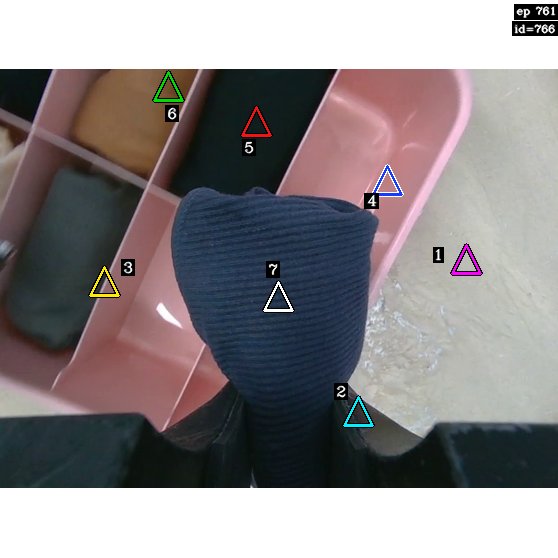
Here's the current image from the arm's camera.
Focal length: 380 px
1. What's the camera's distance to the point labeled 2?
about 93 mm
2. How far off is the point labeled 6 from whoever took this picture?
about 198 mm
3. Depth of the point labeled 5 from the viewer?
about 185 mm
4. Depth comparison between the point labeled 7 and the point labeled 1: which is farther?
the point labeled 1
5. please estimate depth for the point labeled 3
about 212 mm
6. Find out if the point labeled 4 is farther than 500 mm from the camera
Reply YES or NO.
NO
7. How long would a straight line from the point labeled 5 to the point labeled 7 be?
about 121 mm
